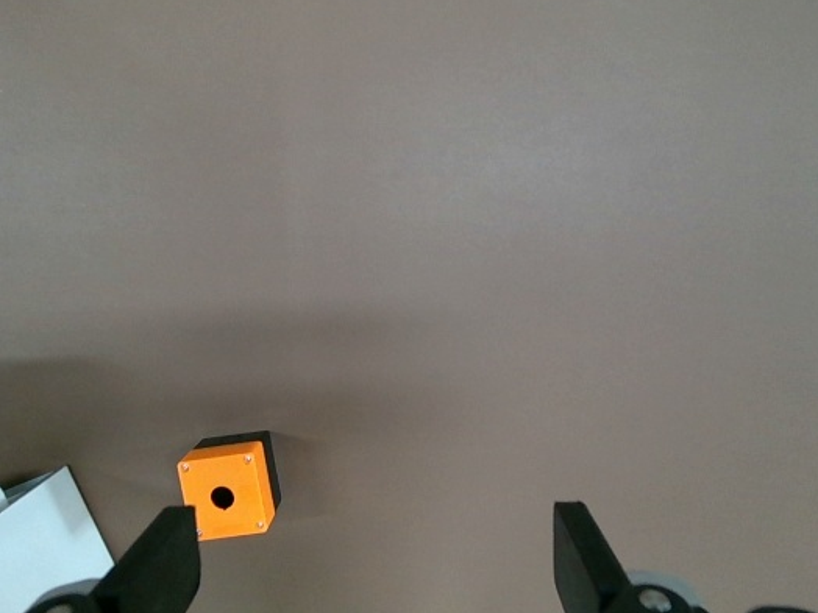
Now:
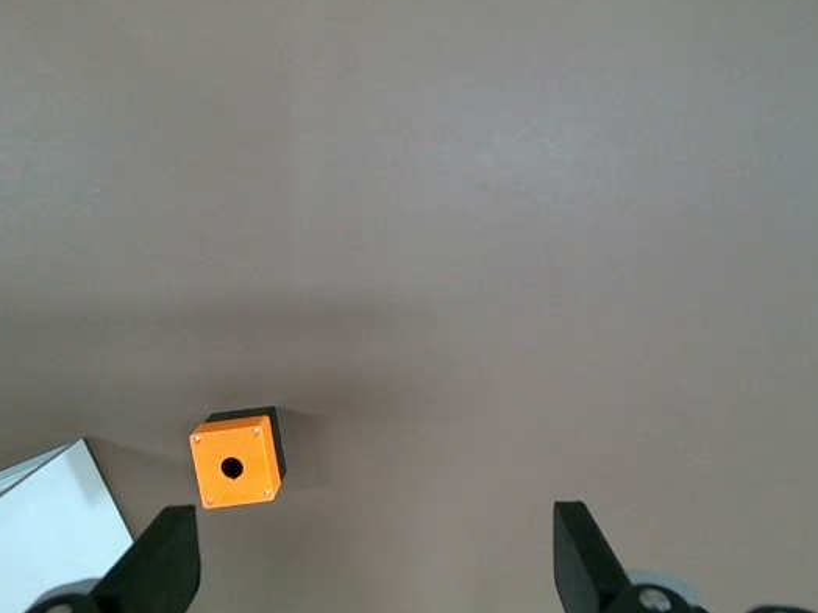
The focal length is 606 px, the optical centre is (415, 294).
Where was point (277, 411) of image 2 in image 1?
[271, 435]
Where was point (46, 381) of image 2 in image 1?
[28, 405]
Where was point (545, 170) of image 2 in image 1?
[552, 180]
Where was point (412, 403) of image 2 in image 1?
[414, 426]
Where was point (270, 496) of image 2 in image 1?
[263, 528]
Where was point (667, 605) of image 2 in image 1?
on the gripper
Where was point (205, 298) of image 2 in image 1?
[195, 317]
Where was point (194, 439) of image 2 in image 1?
[182, 467]
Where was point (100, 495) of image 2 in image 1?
[84, 525]
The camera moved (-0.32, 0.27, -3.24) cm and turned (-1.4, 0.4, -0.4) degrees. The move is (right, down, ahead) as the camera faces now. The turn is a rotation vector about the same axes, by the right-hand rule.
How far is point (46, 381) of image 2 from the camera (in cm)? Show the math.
Match in image 1: (28, 405)
Lens distortion: small
With the camera's turn undone = (28, 405) rotated by (1.4, -0.4, 0.4) degrees = (23, 388)
Parallax in x = 23 − 46 = -23 px
Pixels from centre = 23 − 415 = -392 px
Depth = (focal length × move right − pixels from centre × move ahead) ÷ parallax = (606 × (-0.32) − (-392) × (-3.24)) ÷ (-23) = (-193.92 − 1270.08) ÷ (-23) = -1464 ÷ (-23) = 63.7 cm
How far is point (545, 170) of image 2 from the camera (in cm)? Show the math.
Match in image 1: (552, 180)
Lens distortion: small
With the camera's turn undone = (552, 180) rotated by (1.4, -0.4, 0.4) degrees = (549, 166)
Parallax in x = 549 − 545 = 4 px, too small to triangulate
Depth ≈ 61.2 cm
